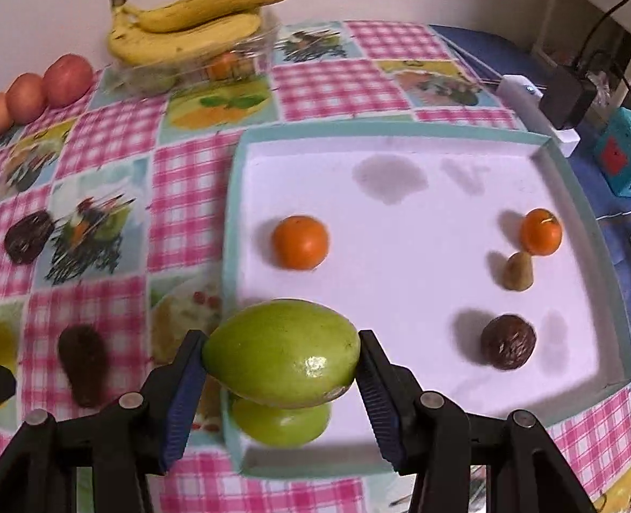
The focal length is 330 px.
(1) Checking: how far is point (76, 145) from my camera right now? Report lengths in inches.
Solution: Approx. 10.8 in
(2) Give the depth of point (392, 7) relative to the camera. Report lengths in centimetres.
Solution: Approx. 38.9 cm
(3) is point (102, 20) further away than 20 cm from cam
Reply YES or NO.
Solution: YES
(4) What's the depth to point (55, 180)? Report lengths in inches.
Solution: Approx. 9.9 in
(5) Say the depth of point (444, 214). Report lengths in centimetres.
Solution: Approx. 23.4 cm
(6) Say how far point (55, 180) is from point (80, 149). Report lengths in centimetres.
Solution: Approx. 4.5 cm
